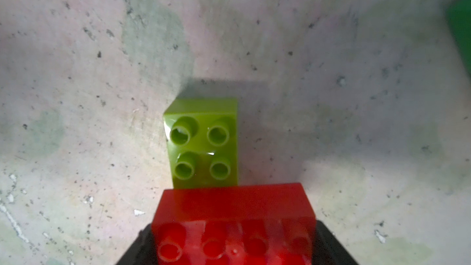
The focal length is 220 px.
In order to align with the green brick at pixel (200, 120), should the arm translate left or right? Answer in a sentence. With respect to the fingers, the green brick at pixel (200, 120) is located on the left.
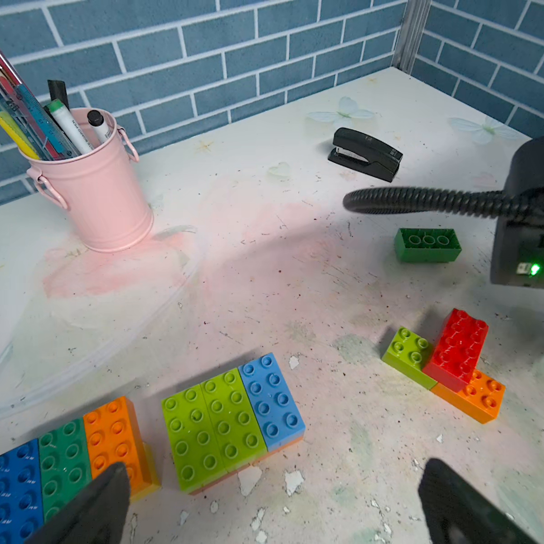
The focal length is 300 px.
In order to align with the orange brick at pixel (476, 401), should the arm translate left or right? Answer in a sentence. With respect to the fingers, the orange brick at pixel (476, 401) is located on the right.
